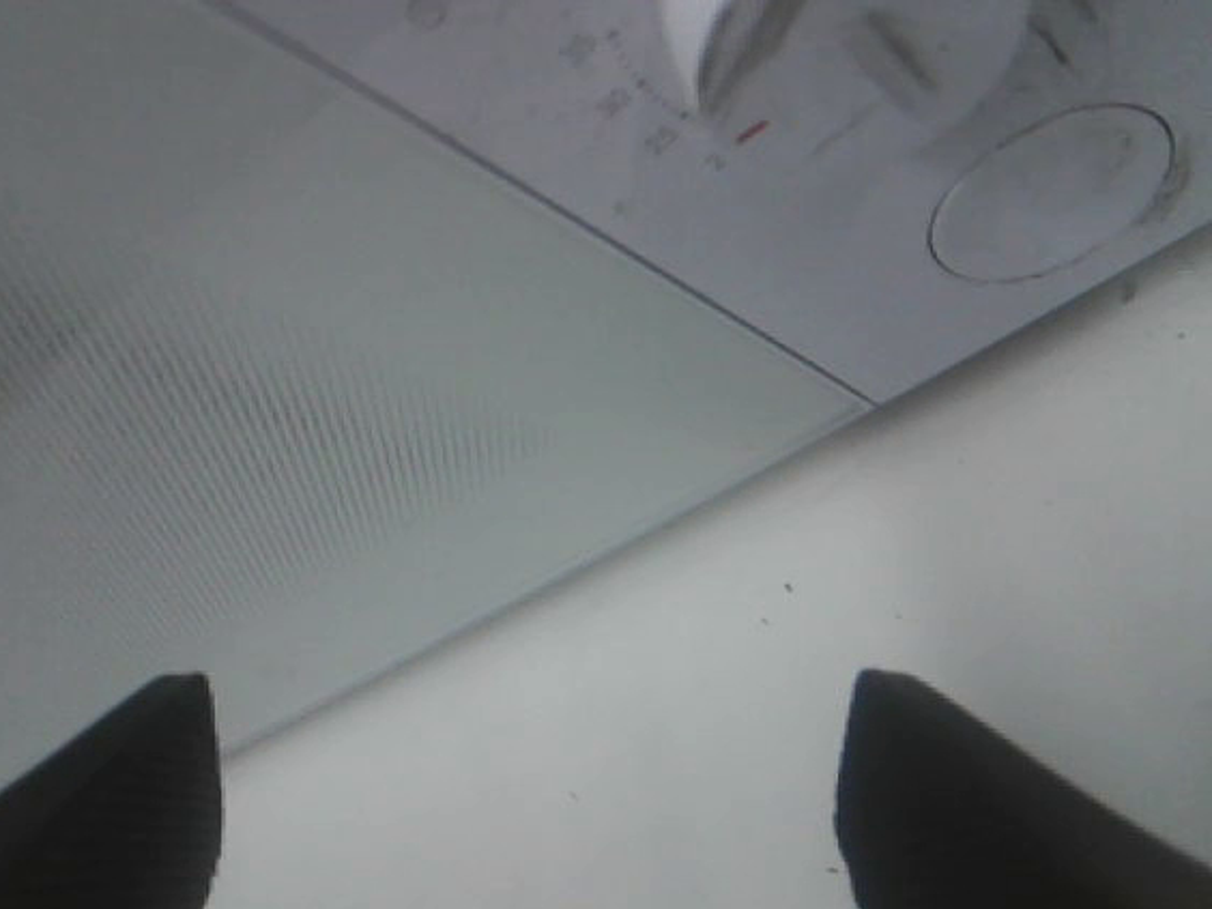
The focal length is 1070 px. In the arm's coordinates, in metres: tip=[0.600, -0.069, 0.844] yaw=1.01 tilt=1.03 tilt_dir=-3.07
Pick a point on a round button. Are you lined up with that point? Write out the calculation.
Round button: at (1075, 181)
Spot straight below the gripper: (949, 821)
Error right in the picture ≈ 0.053 m
Error up in the picture ≈ 0.084 m
Picture right, in the arm's axes = (cos(yaw), sin(yaw)) = (cos(1.01), sin(1.01)) = (0.532, 0.847)
Picture up, in the arm's axes = (-sin(yaw), cos(yaw)) = (-0.847, 0.532)
Move = error right × picture right + error up × picture up = 0.053 × (0.532, 0.847) + 0.084 × (-0.847, 0.532) = (-0.043, 0.090) m
New position = tip + move = (0.600, -0.069) + (-0.043, 0.090) = (0.557, 0.021) m
Distance to move = √((-0.043)² + 0.090²) = 0.100 m
Lined up (within 0.02 m)? 0.100 ≥ 0.02, so no
